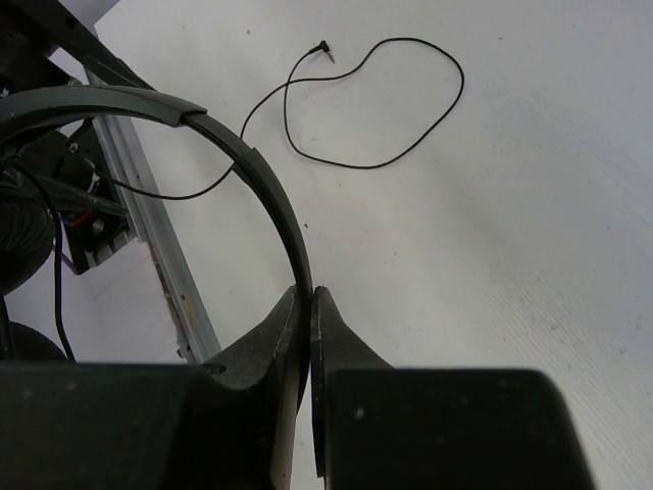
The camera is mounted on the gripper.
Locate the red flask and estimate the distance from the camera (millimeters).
No red flask in view
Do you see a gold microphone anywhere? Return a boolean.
False
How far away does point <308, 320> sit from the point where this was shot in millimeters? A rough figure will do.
115mm
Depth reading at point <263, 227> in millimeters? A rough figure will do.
443mm
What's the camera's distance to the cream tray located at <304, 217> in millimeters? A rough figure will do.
No cream tray in view
